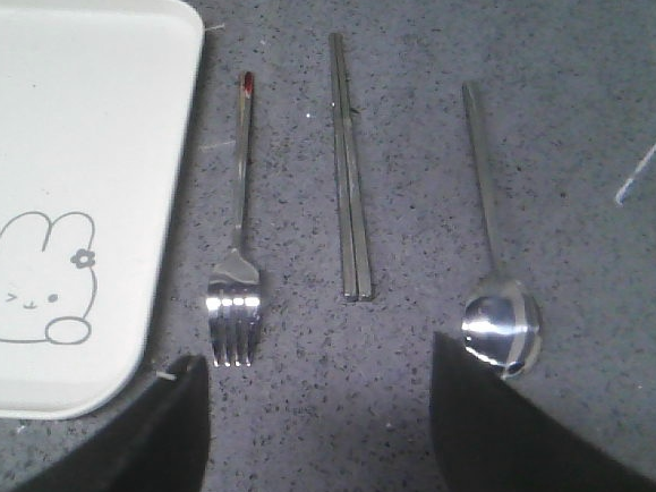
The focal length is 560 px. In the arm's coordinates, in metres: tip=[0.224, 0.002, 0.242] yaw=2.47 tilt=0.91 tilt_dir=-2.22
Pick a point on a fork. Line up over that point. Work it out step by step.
Fork: pixel (233, 283)
Spot straight below the gripper: (336, 487)
Gap right in the picture ~ -0.046 m
Gap up in the picture ~ 0.090 m
Picture right, in the arm's axes = (cos(yaw), sin(yaw)) = (cos(2.47), sin(2.47)) = (-0.783, 0.622)
Picture up, in the arm's axes = (-sin(yaw), cos(yaw)) = (-0.622, -0.783)
Move = gap right * picture right + gap up * picture up = -0.046 * (-0.783, 0.622) + 0.090 * (-0.622, -0.783) = (-0.020, -0.099) m
Target = tip + move = (0.224, 0.002) + (-0.020, -0.099) = (0.204, -0.097) m
Distance to move = sqrt((-0.020)**2 + (-0.099)**2) = 0.101 m
Lined up already (within 0.02 m)? 0.101 >= 0.02, so no
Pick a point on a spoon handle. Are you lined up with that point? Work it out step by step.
Spoon handle: pixel (470, 96)
Spot straight below the gripper: (336, 487)
Gap right in the picture ~ 0.089 m
Gap up in the picture ~ 0.216 m
Picture right, in the arm's axes = (cos(yaw), sin(yaw)) = (cos(2.47), sin(2.47)) = (-0.783, 0.622)
Picture up, in the arm's axes = (-sin(yaw), cos(yaw)) = (-0.622, -0.783)
Move = gap right * picture right + gap up * picture up = 0.089 * (-0.783, 0.622) + 0.216 * (-0.622, -0.783) = (-0.204, -0.114) m
Target = tip + move = (0.224, 0.002) + (-0.204, -0.114) = (0.020, -0.112) m
Distance to move = sqrt((-0.204)**2 + (-0.114)**2) = 0.234 m
Lined up (within 0.02 m)? 0.234 >= 0.02, so no
